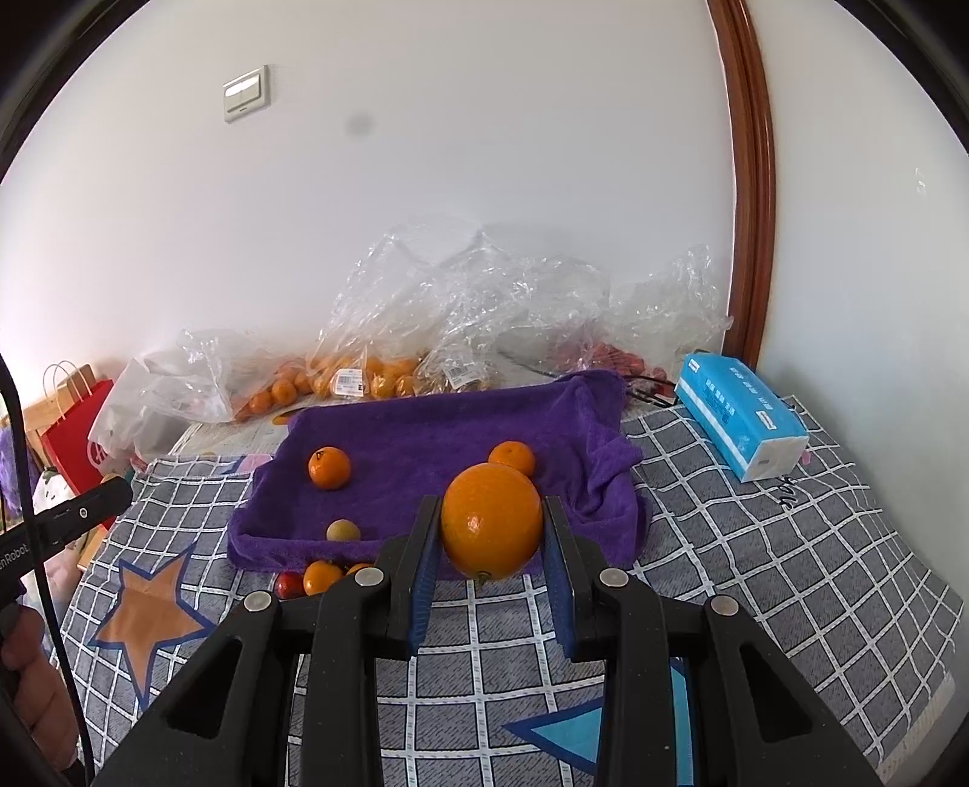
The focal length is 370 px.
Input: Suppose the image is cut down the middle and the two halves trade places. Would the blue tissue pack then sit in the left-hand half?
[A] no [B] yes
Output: [B] yes
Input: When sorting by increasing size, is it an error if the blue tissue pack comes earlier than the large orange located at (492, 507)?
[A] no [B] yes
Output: [B] yes
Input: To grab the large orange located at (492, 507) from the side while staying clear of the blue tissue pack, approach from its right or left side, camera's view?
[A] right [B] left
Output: [B] left
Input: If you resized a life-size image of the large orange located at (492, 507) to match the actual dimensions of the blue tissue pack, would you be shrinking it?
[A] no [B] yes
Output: [A] no
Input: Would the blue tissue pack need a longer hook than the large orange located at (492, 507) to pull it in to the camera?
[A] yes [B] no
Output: [A] yes
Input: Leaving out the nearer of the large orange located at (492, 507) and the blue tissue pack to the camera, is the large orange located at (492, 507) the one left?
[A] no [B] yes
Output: [A] no
